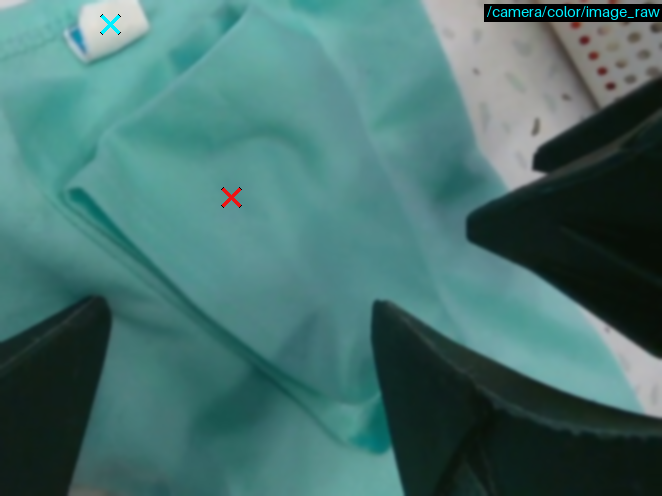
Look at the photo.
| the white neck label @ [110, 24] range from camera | 16.8 cm |
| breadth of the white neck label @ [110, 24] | 1.7 cm |
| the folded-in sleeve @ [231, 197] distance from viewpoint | 16.6 cm |
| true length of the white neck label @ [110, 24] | 2.9 cm |
